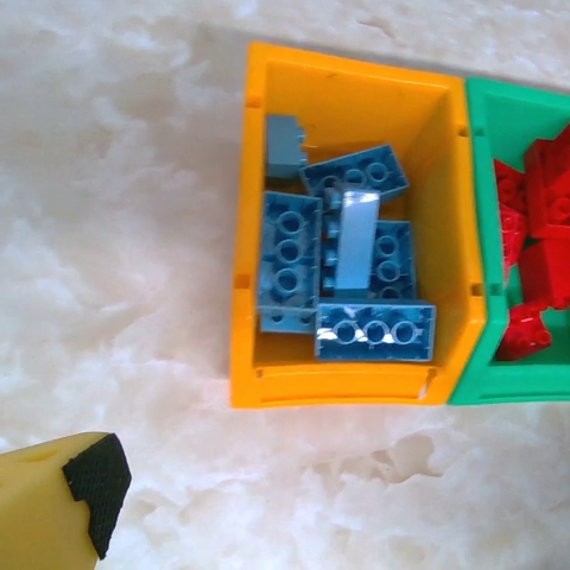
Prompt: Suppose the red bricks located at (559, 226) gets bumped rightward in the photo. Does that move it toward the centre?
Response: no

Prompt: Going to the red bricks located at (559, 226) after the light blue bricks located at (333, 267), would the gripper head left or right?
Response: right

